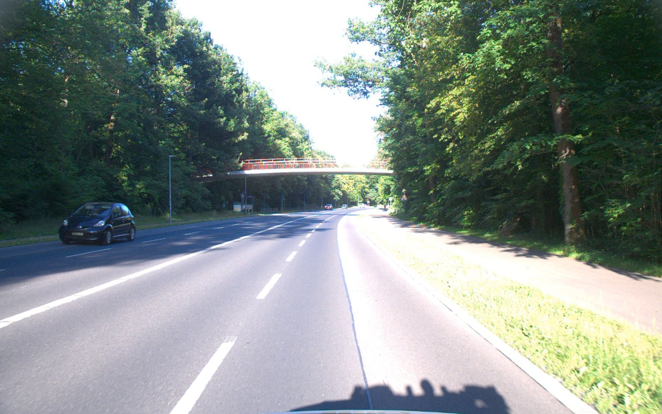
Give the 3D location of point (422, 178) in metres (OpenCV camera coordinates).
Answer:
(6.62, -1.82, 42.98)

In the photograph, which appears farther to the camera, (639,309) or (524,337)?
(639,309)

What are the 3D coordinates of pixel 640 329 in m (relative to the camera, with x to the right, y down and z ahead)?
(3.50, 1.39, 6.42)

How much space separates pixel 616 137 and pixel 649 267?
5.39 meters

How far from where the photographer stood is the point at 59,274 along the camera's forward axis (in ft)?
36.9

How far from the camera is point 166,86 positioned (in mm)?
50656

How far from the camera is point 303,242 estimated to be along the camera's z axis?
21.7 m

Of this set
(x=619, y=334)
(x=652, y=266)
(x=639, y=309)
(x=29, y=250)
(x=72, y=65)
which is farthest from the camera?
(x=72, y=65)

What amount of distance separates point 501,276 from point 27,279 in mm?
9187

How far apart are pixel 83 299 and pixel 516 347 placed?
20.7 ft

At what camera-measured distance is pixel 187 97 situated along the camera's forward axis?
5893 centimetres

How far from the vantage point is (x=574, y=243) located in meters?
17.6

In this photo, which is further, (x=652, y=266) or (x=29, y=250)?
(x=29, y=250)

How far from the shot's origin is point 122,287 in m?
9.73

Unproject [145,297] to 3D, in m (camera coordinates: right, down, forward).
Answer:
(-3.01, 1.41, 8.78)

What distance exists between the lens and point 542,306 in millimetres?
7899

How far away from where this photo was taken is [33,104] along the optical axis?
2385 centimetres

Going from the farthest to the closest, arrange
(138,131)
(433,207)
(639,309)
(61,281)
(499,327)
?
(138,131) → (433,207) → (61,281) → (639,309) → (499,327)

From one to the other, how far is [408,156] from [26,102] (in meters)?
28.7

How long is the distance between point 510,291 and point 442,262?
4.62m

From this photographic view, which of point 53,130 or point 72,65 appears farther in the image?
point 53,130

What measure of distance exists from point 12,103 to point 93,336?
79.1 feet

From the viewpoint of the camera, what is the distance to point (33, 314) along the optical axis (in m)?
7.40
